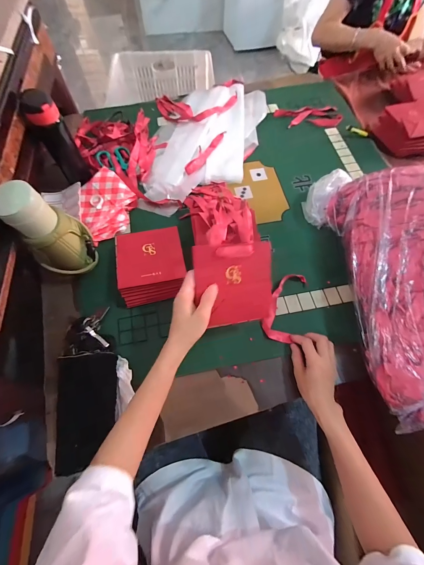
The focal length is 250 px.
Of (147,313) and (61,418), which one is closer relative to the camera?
(61,418)

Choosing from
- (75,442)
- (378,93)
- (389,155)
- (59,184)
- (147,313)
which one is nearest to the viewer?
(75,442)

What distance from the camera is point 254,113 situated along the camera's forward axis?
2.525 feet

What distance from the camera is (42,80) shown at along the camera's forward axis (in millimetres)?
594

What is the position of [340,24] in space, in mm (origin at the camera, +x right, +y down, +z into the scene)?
(435, -877, 837)

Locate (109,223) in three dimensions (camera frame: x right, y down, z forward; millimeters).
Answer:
(-252, -146, 606)

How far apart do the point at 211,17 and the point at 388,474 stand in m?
2.857

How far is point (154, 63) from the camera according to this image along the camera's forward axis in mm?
1155

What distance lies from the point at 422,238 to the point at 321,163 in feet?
1.232

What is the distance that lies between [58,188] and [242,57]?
1836 millimetres

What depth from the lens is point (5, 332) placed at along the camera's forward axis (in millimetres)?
544

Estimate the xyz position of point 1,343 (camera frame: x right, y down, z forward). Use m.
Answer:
(-0.455, 0.131, 0.534)

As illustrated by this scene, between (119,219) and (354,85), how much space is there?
3.080 ft

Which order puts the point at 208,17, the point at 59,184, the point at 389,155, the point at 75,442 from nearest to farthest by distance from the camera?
the point at 75,442, the point at 59,184, the point at 389,155, the point at 208,17

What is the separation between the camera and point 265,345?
0.513 meters

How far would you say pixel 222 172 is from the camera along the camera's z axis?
684 mm

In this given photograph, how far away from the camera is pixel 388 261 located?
0.459 m

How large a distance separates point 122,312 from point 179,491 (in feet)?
1.178

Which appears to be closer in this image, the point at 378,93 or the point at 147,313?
the point at 147,313

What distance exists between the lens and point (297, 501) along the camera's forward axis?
460mm

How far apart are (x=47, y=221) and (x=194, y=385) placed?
394mm

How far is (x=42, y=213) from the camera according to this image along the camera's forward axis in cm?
41.2

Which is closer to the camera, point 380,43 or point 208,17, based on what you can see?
point 380,43
